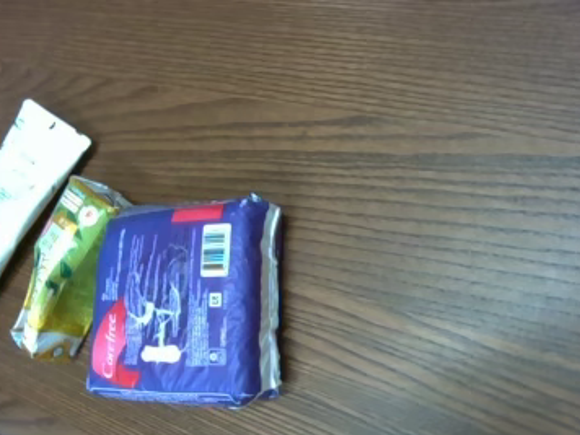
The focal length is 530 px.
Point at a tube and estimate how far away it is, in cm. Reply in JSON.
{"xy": [41, 152], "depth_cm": 42.7}
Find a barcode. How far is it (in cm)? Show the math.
Location: (214, 230)
Edge pixels: (214, 276), (216, 224)
Span in pixels = sqrt((216 - 214)^2 + (276 - 224)^2) = 52 px
Actual span ≈ 3.2 cm
Depth = focal length * actual span / span in pixels = 530 * 3.2 / 52 = 32.6 cm
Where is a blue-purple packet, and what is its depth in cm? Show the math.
Location: (186, 303)
Edge pixels: (184, 207), (184, 403)
Span in pixels = 403 - 207 = 196 px
Actual span ≈ 12.2 cm
Depth = focal length * actual span / span in pixels = 530 * 12.2 / 196 = 33.0 cm
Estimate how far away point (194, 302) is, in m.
0.322
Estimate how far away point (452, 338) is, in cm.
32.3
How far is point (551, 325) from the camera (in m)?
0.303
